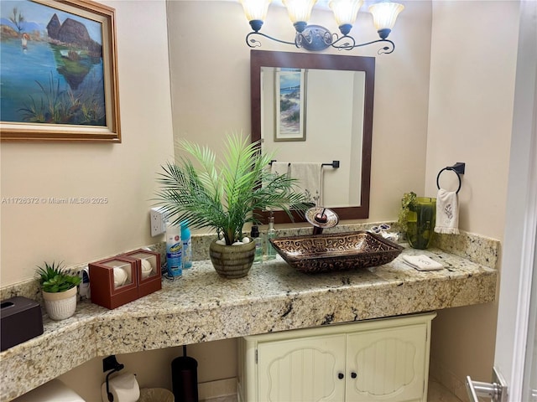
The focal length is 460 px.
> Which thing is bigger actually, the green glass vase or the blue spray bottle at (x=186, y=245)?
green glass vase
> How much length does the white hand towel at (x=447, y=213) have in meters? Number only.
0.19
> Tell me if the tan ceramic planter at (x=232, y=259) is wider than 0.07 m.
Yes.
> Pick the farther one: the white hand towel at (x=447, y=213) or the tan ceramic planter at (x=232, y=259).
white hand towel
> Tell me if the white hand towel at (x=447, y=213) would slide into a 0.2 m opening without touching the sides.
Yes.
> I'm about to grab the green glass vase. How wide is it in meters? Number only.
0.13
